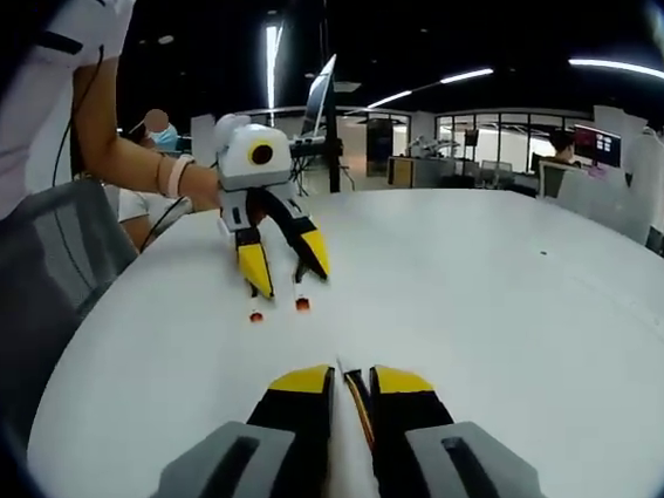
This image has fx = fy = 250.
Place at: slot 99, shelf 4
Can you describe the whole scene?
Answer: A wrist-level camera looks across a large white table in an office with a dark ceiling and bright strip lights. Black grippers with yellow tips appear at the bottom edge and on the left, where a person's arm is next to the farther one. Small red-ended pieces lie on the table, and people and screens are visible in the background.
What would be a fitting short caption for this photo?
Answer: Two grippers at a white table
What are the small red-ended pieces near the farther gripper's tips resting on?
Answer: They are resting on the white table.
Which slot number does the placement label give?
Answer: Slot 99
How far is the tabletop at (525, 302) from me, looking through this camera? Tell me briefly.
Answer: About 0.174 metres.
